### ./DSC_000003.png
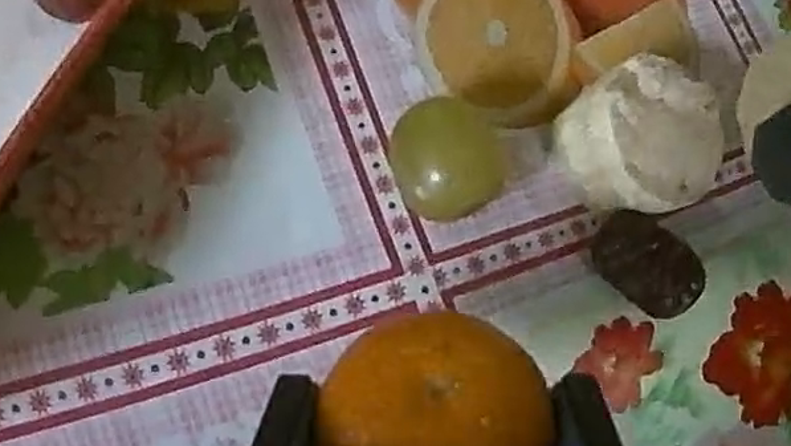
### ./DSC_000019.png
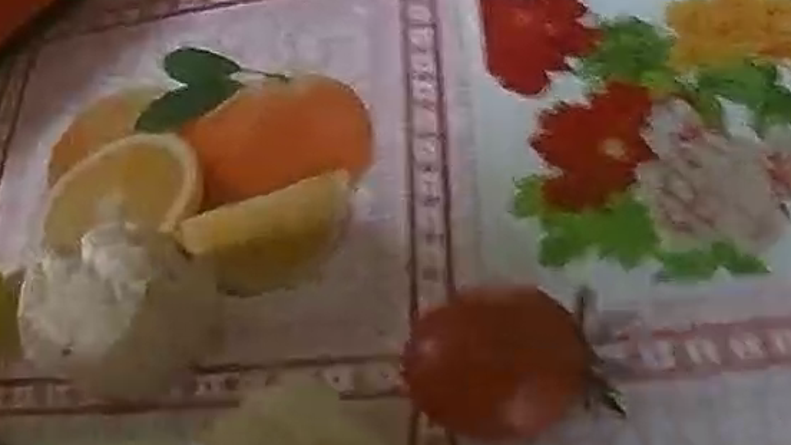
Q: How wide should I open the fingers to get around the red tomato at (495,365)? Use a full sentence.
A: The width across the red tomato at (495,365) works out to 3.3 cm.
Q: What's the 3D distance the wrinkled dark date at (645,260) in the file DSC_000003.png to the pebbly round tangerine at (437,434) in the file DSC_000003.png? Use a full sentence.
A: The actual distance between the wrinkled dark date at (645,260) in the file DSC_000003.png and the pebbly round tangerine at (437,434) in the file DSC_000003.png is close to 8.4 cm.
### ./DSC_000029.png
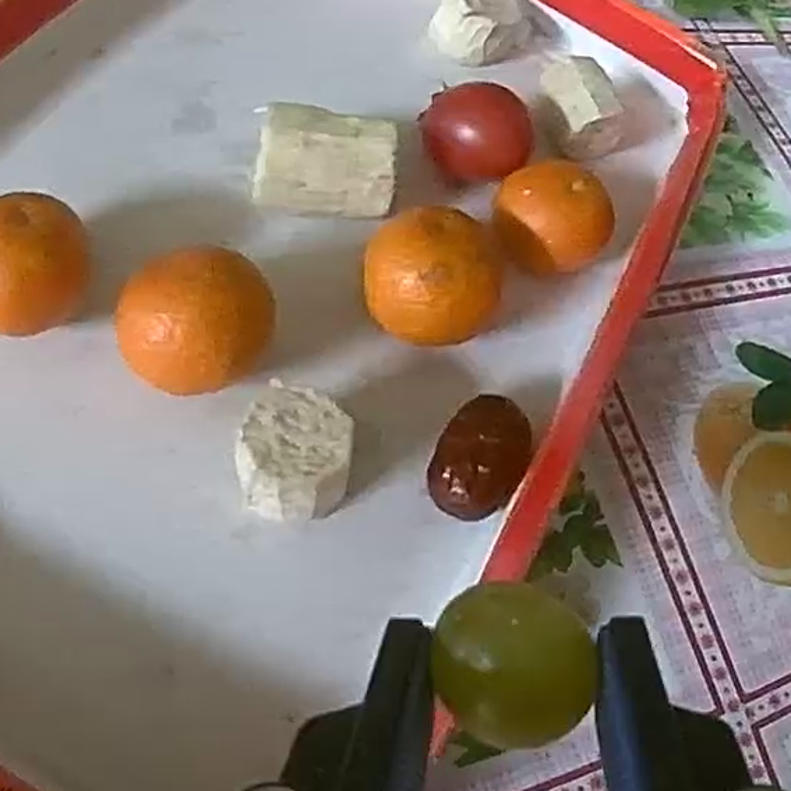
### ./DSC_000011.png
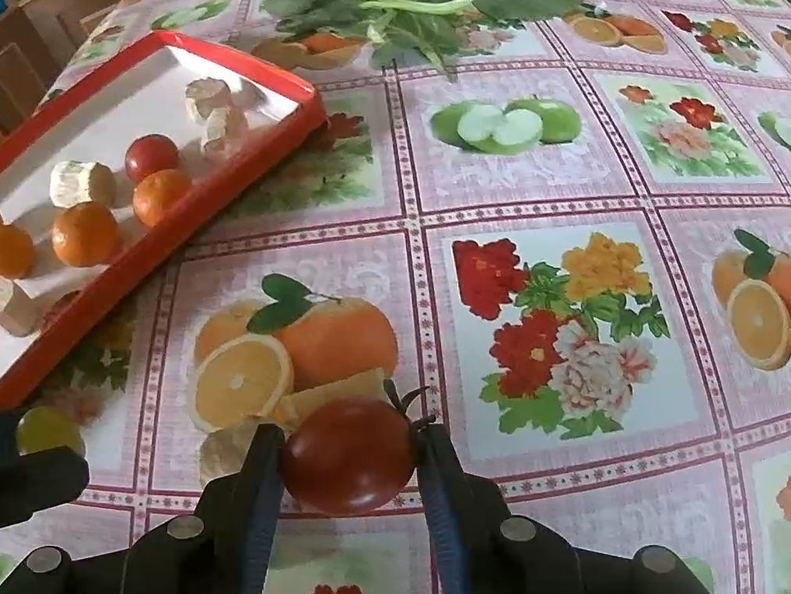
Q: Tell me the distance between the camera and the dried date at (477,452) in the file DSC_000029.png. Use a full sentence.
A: Relative to the camera, the dried date at (477,452) in the file DSC_000029.png sits at a depth of 19.4 cm.
